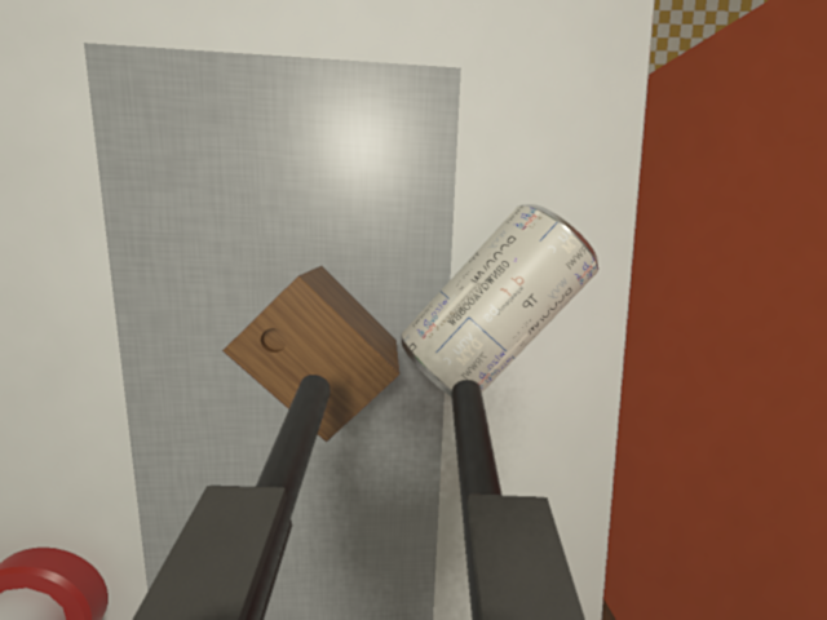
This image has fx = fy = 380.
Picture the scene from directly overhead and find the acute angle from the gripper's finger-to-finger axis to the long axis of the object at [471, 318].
49°.
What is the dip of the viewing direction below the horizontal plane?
78°.
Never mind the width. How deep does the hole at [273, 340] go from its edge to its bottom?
0.6 cm.
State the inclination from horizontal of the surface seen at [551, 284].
10°.
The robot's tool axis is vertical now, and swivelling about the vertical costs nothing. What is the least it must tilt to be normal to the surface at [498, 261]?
49°.
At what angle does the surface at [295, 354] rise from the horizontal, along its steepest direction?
0°.
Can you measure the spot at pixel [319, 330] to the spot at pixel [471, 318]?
8.6 cm.
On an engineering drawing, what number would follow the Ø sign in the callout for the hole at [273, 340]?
1.4 cm.
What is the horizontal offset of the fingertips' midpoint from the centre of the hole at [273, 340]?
6.3 cm.
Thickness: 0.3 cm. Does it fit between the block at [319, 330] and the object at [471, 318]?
Yes.
